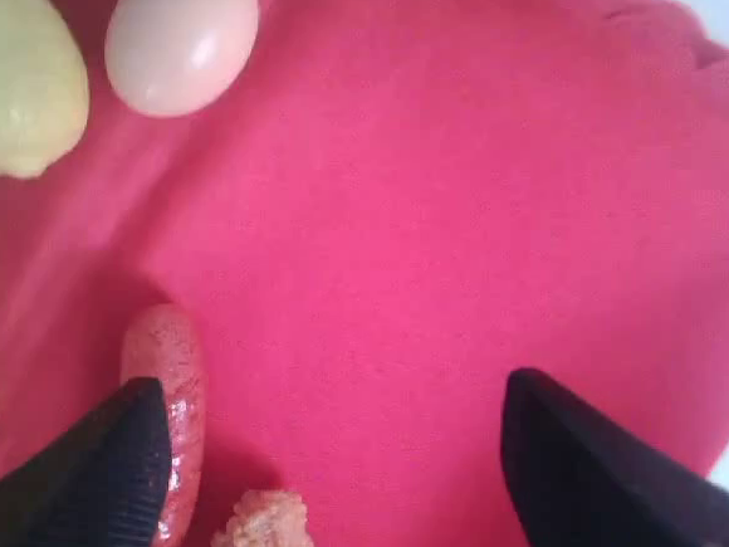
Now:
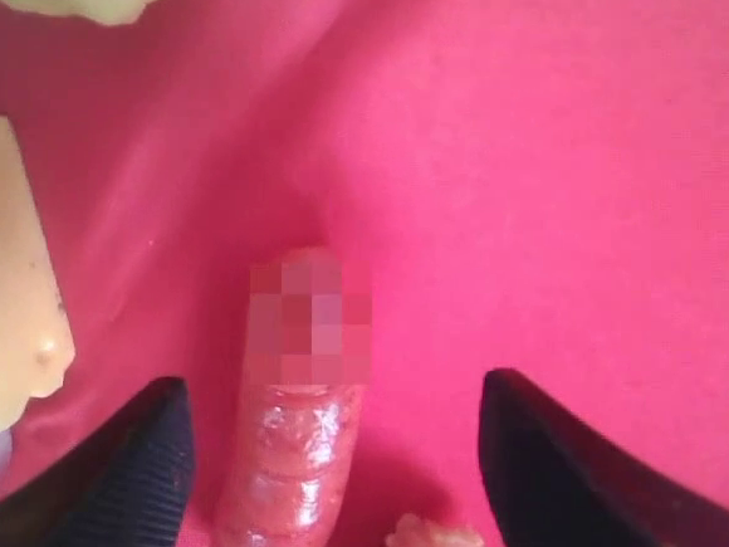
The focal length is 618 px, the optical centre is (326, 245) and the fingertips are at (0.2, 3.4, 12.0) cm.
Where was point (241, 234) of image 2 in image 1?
[113, 309]
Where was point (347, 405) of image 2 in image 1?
[193, 403]
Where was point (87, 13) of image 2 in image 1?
[10, 171]
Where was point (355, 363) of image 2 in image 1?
[198, 375]
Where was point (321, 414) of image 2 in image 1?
[174, 408]
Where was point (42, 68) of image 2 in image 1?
out of view
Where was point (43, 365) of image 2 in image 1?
out of view
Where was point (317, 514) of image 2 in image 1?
[180, 485]
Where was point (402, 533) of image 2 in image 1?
[245, 500]
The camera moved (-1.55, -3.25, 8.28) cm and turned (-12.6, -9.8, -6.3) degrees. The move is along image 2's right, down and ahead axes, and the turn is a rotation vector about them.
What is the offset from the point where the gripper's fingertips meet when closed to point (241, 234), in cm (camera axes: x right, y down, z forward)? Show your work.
Same point in image 1: (113, 309)
Lens distortion: small
With the camera's turn undone = (113, 309) rotated by (12.6, 9.8, 6.3) degrees = (227, 155)
Shift in y = 155 − 234 = -79 px
Pixels from centre = 155 − 245 = -90 px
Depth = (focal length × move down − pixels from centre × move ahead) / shift = (618 × (-3.25) − (-90) × 8.28) / (-79) = (-2008.5 − (-745.2)) / (-79) = -1263.3 / (-79) = 16.0 cm
Right of the camera = (x − centre x) × depth / focal length = (241 − 326) × 16.0 / 618 = -2.2 cm
Down from the camera = (y − centre y) × depth / focal length = (234 − 245) × 16.0 / 618 = -0.3 cm
From the fingertips = (right, down, depth) − fingertips = (-2.2, -0.3, 16.0) − (0.2, 3.4, 12.0) = (-2.4, -3.7, 4.0) cm
Between the fingers? no
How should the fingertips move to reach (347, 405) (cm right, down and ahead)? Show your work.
Same point in image 1: (193, 403)
Lens distortion: small
With the camera's turn undone = (193, 403) rotated by (12.6, 9.8, 6.3) degrees = (295, 253)
Shift in y = 253 − 405 = -152 px
Pixels from centre = 253 − 245 = 8 px
Depth = (focal length × move down − pixels from centre × move ahead) / shift = (618 × (-3.25) − 8 × 8.28) / (-152) = (-2008.5 − 66.24) / (-152) = -2074.74 / (-152) = 13.6 cm
Right of the camera = (x − centre x) × depth / focal length = (347 − 326) × 13.6 / 618 = 0.5 cm
Down from the camera = (y − centre y) × depth / focal length = (405 − 245) × 13.6 / 618 = 3.5 cm
From the fingertips = (right, down, depth) − fingertips = (0.5, 3.5, 13.6) − (0.2, 3.4, 12.0) = (0.3, 0.1, 1.6) cm
Between the fingers? no
